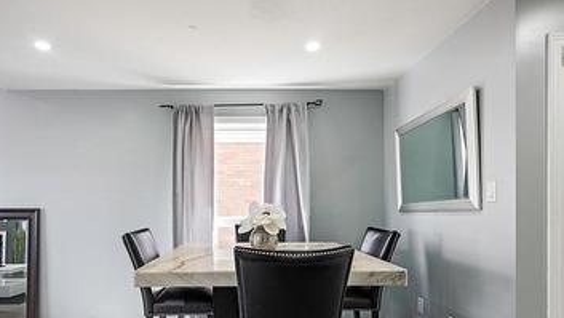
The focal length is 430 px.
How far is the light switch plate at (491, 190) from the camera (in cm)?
229.5
